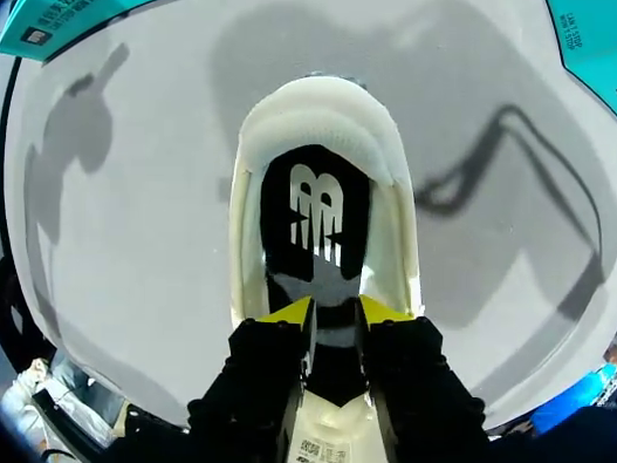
[INFO] the surface at (x=491, y=40) to the surface at (x=520, y=56) dist: 4 cm.
[INFO] the surface at (x=467, y=297) to the surface at (x=452, y=290) dist: 2 cm.
[INFO] the surface at (x=384, y=102) to the surface at (x=193, y=383) dist: 36 cm.
[INFO] depth reading for the surface at (x=384, y=102): 15 cm.
[INFO] camera-nearest of the surface at (x=446, y=52) and the surface at (x=193, y=383): The surface at (x=446, y=52).
